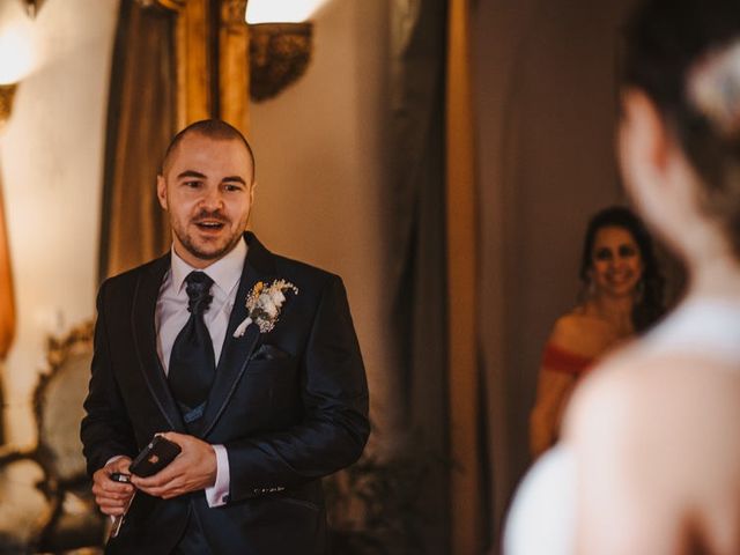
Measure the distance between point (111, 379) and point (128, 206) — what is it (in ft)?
5.19

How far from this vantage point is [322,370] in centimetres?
254

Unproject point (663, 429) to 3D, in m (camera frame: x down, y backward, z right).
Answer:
(0.12, -0.89, 0.23)

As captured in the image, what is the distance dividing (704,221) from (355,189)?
344 centimetres

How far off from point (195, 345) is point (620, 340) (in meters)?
1.59

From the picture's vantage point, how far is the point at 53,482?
13.1ft

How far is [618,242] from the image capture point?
12.3 ft

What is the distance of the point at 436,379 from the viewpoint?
4.29 meters

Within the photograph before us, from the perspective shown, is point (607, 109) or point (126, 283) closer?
point (126, 283)

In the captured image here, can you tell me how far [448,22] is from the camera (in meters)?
4.24

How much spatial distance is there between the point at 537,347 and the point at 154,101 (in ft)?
5.71

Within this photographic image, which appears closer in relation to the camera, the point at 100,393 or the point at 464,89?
the point at 100,393

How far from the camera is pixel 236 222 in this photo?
264 centimetres

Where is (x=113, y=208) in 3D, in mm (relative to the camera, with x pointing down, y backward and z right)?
(-248, -4105, -925)

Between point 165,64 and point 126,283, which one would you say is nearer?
point 126,283

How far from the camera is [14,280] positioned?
4043 mm

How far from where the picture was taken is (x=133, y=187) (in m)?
4.13

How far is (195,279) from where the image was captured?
259cm

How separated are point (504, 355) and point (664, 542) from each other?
11.7 ft

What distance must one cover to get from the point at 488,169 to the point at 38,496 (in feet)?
6.73

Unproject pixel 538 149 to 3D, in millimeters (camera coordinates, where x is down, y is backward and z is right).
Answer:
(-497, -4426, 655)
